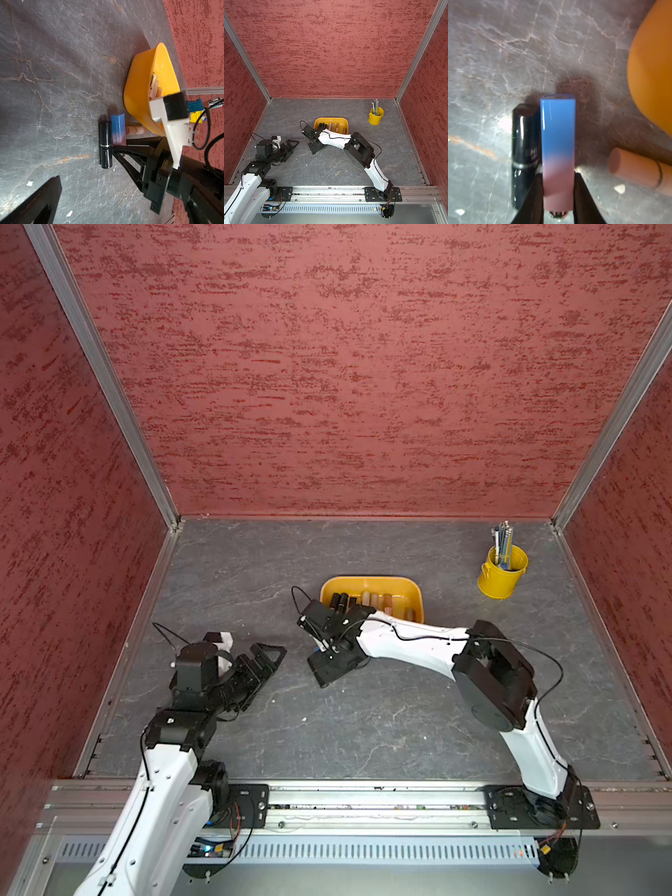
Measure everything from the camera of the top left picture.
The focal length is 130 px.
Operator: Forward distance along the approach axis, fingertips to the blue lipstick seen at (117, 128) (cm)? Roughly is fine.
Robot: The forward distance from the fingertips along the gripper's pointing direction to the blue lipstick seen at (117, 128) is 13 cm.
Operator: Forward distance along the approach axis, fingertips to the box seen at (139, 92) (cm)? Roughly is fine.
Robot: The forward distance from the fingertips along the gripper's pointing direction to the box seen at (139, 92) is 16 cm.
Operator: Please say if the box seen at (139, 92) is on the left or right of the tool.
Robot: To reach the box seen at (139, 92), the hand has to go right.
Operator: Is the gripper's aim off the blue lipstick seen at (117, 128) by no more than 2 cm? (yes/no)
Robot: no
